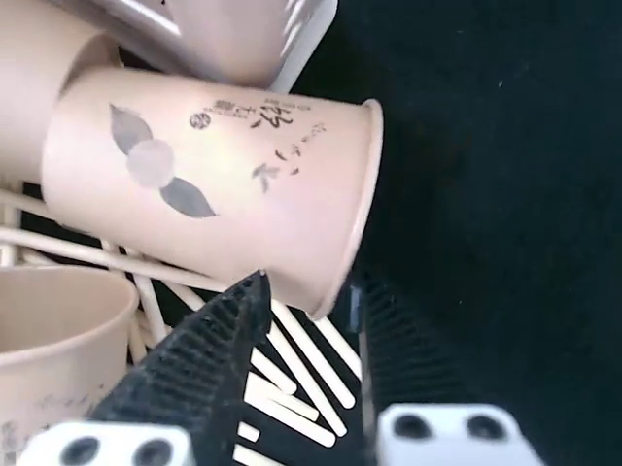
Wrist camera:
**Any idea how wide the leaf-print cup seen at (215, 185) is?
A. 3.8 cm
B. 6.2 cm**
B.

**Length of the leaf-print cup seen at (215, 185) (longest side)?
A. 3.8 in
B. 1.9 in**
A.

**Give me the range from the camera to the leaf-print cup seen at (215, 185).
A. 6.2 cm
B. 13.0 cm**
B.

